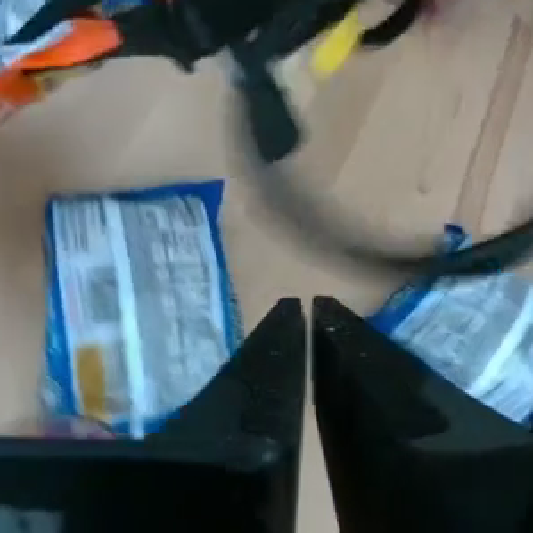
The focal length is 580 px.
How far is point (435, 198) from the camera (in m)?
0.457
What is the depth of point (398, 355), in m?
0.080
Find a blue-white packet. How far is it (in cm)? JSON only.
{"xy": [143, 319], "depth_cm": 31.7}
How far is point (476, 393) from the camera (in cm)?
34.5
